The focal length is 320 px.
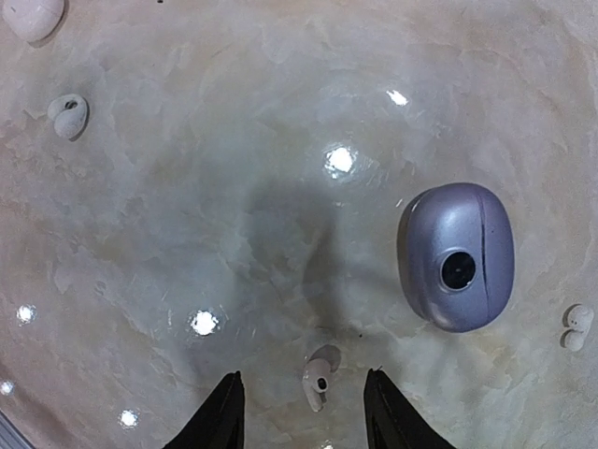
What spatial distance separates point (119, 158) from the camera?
0.140m

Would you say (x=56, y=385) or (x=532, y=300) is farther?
(x=56, y=385)

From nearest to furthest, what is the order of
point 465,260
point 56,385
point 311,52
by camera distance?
point 465,260
point 311,52
point 56,385

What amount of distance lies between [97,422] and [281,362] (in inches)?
5.77

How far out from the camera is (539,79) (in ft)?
0.412

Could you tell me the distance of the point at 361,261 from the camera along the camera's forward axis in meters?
0.139

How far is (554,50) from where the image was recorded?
12.3cm

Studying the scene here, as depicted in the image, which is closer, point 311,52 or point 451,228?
point 451,228

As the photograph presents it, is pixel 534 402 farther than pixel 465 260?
Yes

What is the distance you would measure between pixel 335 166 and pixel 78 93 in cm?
14.7

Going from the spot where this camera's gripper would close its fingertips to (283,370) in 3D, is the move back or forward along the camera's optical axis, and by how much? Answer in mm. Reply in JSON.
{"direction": "forward", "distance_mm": 53}

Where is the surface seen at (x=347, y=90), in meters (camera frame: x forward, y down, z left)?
(0.133, -0.059, -0.021)

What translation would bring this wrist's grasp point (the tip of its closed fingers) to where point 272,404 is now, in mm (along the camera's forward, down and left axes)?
(55, 42, 16)

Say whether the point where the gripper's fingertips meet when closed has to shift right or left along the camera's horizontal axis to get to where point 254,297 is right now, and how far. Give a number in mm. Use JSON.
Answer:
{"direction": "left", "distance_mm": 22}

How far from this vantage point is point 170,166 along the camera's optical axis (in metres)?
0.139

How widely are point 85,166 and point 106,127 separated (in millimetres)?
24

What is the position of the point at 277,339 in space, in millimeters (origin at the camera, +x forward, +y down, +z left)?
(144, 55, 11)

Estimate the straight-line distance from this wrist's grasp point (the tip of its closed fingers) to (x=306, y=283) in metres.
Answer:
0.054

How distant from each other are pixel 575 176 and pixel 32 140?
0.317m

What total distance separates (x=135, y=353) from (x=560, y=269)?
0.239 meters

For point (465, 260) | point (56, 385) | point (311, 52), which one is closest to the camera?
point (465, 260)

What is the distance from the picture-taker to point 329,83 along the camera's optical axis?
13.3cm

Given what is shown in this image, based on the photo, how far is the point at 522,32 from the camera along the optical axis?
0.405ft

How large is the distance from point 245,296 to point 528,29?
0.687ft

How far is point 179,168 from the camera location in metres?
0.139

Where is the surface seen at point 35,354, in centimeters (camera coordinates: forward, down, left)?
(15.6, 9.1, 18.4)

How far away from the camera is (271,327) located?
144mm
